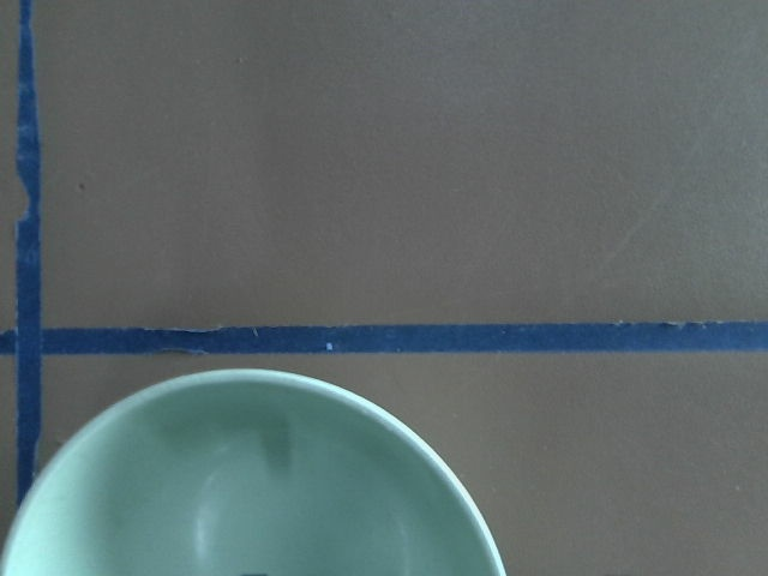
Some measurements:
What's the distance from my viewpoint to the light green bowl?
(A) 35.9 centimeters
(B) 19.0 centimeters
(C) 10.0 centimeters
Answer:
B
